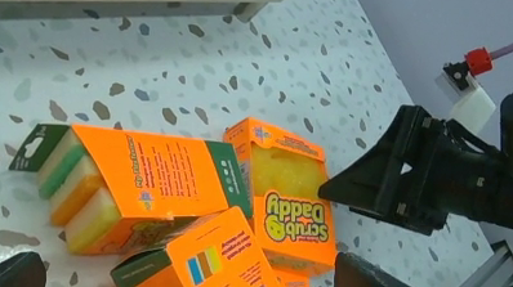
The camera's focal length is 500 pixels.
Question: Measure how far the shelved sponge pack seen at (119,187) is from the gripper's fingertips. Report lengths in m.
Answer: Approximately 0.186 m

